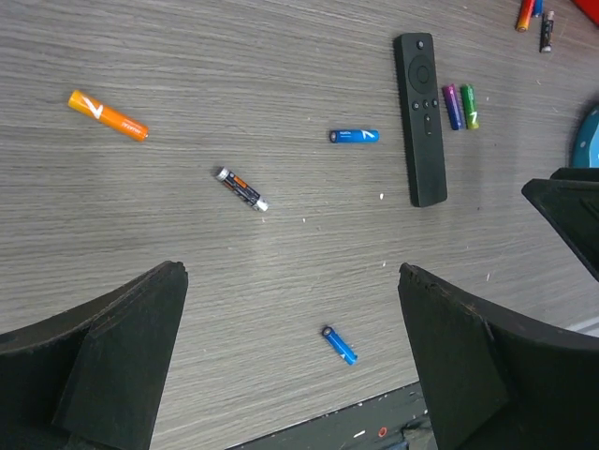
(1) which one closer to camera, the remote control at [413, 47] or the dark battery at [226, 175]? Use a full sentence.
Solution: The remote control at [413, 47] and the dark battery at [226, 175] differ in depth, and the closer of them is the dark battery.
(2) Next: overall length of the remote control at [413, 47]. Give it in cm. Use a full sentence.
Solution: Along its longest axis, the remote control at [413, 47] measures 14.8cm.
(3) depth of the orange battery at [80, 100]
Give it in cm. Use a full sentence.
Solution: In camera coordinates, the orange battery at [80, 100] has a depth of 20.2cm.
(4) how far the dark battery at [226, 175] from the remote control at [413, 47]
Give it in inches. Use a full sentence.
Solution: The segment joining the dark battery at [226, 175] and the remote control at [413, 47] has a length of 7.7in.
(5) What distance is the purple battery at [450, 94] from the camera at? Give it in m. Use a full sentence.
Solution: Measured from the camera, the purple battery at [450, 94] is 0.342m away.
